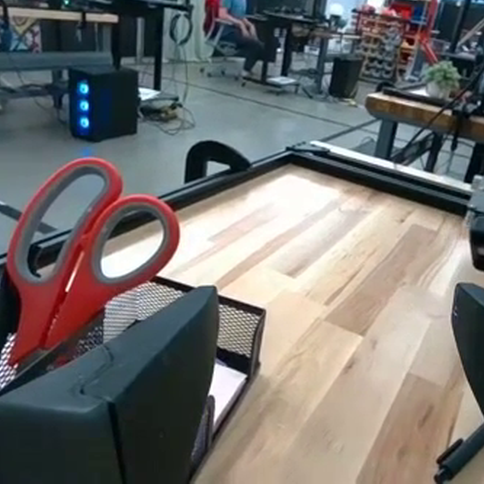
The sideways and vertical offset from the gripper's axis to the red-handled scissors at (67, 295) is 12 centimetres left and 5 centimetres down.
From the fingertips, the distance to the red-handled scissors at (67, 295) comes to 16 centimetres.
